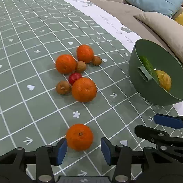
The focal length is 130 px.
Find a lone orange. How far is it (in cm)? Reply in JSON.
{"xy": [80, 137], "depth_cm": 18.9}
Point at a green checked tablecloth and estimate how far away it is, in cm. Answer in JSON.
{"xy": [13, 80], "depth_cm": 23.8}
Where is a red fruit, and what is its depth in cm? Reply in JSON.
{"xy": [74, 78], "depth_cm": 25.0}
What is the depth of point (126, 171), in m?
0.067
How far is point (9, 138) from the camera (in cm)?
19.1
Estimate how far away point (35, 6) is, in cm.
40.6
